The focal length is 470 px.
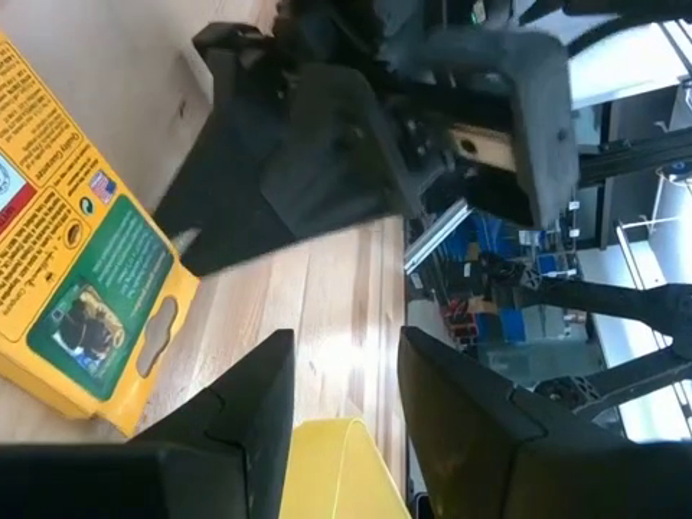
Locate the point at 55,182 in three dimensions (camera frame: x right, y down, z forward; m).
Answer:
(-0.085, -0.023, 0.130)

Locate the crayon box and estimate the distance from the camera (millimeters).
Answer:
[15, 216], 116 millimeters

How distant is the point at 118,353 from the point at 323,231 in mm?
78

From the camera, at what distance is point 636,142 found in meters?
0.616

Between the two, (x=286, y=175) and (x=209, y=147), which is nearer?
(x=286, y=175)

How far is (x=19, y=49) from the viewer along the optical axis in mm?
138

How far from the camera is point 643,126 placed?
4390 millimetres

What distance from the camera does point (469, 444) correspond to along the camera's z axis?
7.2 centimetres

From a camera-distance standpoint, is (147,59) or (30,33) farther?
(147,59)

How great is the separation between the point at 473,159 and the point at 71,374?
5.01 inches

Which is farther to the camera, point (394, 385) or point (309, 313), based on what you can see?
point (394, 385)

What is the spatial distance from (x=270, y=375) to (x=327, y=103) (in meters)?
0.090

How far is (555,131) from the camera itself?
0.376 feet

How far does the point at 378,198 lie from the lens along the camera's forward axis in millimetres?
161

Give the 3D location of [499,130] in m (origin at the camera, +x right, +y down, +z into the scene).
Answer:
(0.036, -0.030, 0.113)

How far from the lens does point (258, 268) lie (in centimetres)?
26.3

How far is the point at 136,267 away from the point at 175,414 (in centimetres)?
10.6

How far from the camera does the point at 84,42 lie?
0.164m
